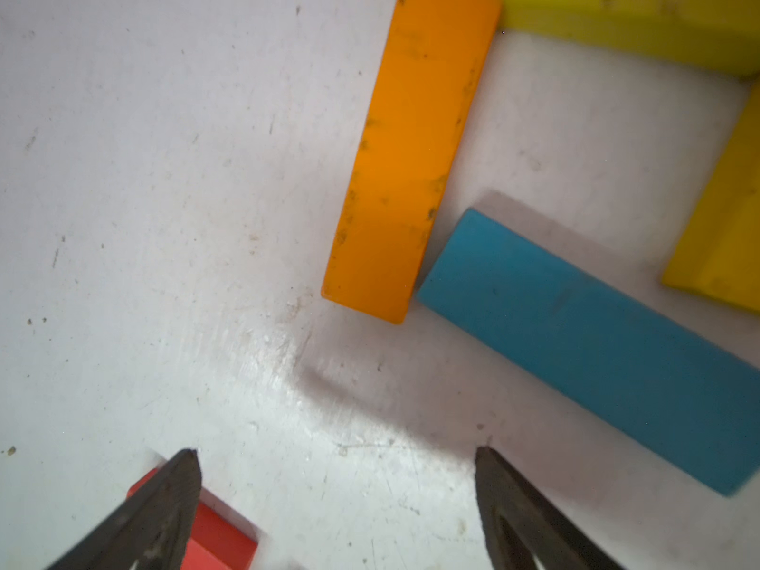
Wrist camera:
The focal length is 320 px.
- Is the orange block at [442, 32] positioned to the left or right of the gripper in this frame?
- From the hand's current position, the orange block at [442, 32] is to the right.
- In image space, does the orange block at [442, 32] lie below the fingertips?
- No.
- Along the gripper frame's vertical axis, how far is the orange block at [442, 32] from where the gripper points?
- The gripper's vertical error to the orange block at [442, 32], expressed in its own frame, is 107 millimeters up.
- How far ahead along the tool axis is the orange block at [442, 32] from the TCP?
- The fingertips would draw level with the orange block at [442, 32] after a forward move of 46 millimeters.
